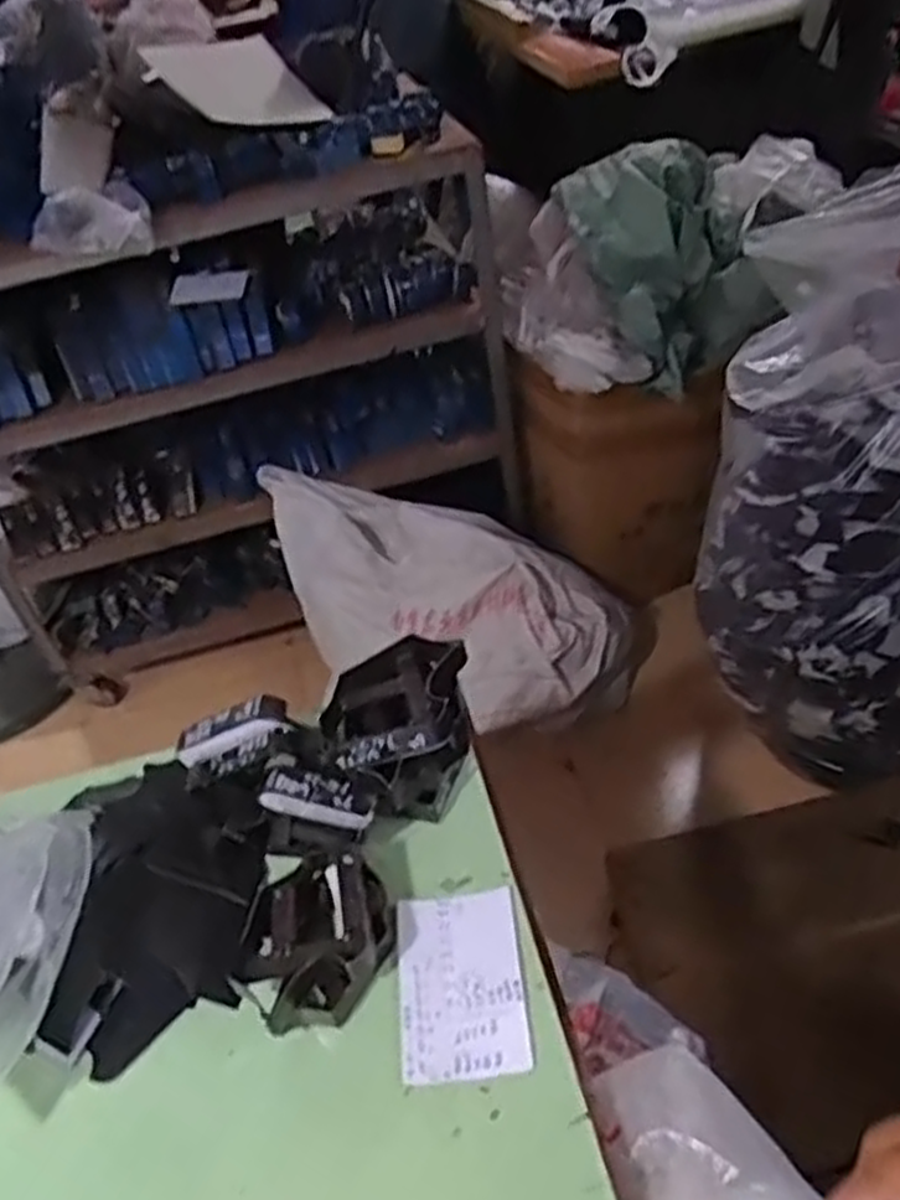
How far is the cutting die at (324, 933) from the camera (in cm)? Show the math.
Edge pixels: (316, 855), (316, 1025)
Real size ≈ 14.6 cm
Apparent size = 1025 - 855 = 170 px
Focal length ≈ 910 px
Depth = focal length × real size / apparent size = 910 × 14.6 / 170 = 78.2 cm
